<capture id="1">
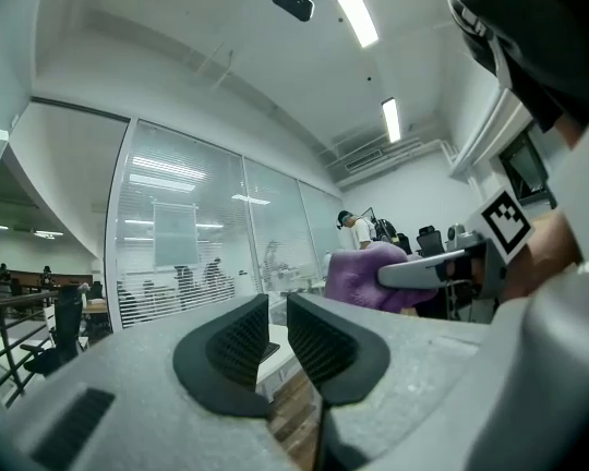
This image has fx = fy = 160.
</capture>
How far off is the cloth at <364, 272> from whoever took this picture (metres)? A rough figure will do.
~0.2 m
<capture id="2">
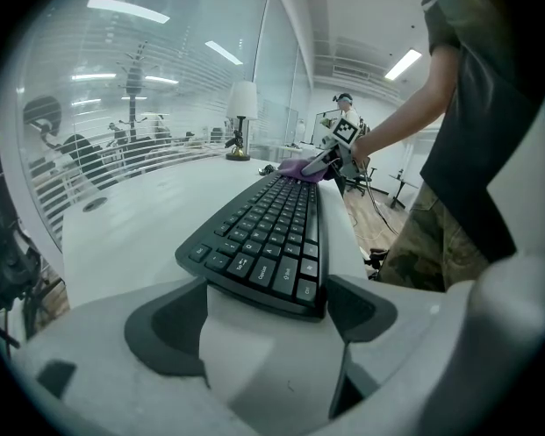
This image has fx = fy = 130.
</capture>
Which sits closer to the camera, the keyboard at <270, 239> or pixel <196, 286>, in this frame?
pixel <196, 286>
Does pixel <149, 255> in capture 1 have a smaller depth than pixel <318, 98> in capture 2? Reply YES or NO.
YES
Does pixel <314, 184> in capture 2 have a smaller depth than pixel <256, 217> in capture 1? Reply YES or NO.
YES
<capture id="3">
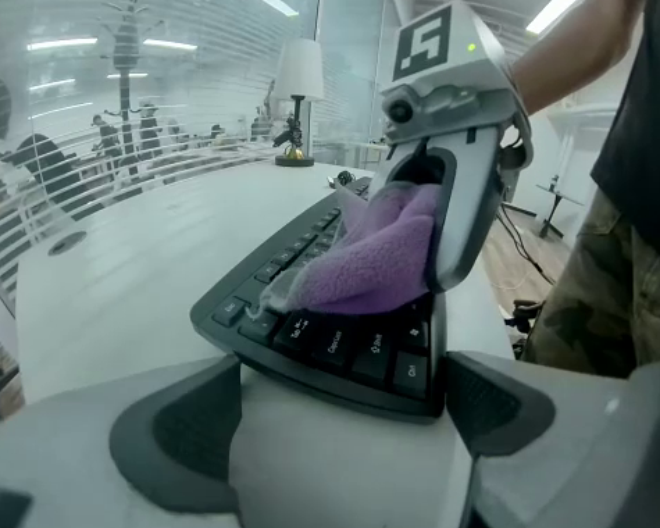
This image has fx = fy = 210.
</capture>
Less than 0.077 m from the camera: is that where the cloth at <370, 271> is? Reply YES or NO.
NO
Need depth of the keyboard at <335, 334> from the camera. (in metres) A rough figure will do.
~0.1 m
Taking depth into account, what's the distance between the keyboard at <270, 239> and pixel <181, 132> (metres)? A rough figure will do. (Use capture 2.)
~0.6 m
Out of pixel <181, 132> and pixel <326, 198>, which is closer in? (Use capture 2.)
pixel <326, 198>
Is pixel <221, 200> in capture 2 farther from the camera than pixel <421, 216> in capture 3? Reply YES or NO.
YES
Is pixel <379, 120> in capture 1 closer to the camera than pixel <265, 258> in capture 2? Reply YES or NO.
NO
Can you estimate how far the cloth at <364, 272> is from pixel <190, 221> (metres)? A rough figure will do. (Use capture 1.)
~1.1 m
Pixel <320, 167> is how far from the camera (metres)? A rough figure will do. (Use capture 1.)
~3.0 m
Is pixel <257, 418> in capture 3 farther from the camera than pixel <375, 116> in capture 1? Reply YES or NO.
NO
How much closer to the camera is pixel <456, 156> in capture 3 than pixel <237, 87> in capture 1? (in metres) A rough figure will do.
1.4 m
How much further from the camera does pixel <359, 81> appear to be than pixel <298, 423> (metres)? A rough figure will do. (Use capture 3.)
~1.0 m
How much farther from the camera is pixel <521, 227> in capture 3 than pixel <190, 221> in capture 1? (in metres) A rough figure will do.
1.6 m
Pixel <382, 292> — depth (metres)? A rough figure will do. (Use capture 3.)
~0.1 m
